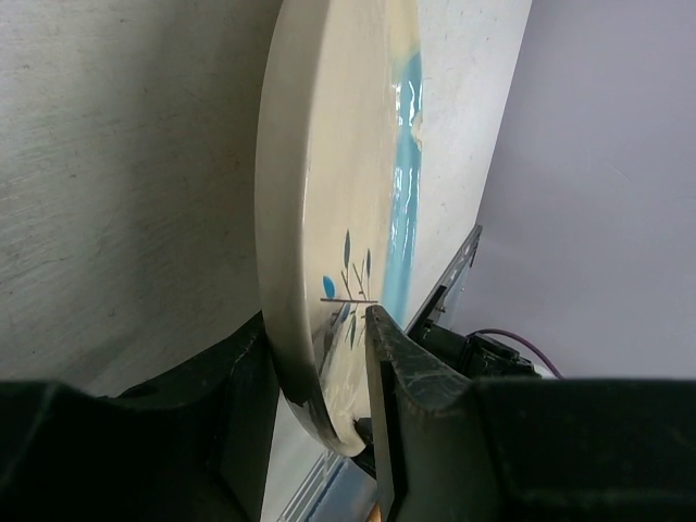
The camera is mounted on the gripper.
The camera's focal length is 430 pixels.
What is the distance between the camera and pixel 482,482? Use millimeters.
Pixel 482,482 sits about 40 mm away.
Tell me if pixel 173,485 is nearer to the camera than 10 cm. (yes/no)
yes
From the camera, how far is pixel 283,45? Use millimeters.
97 mm.
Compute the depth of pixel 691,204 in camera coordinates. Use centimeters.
Estimated at 59 cm.
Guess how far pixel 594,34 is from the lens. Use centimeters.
Roughly 55 cm.
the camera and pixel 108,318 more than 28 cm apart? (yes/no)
no
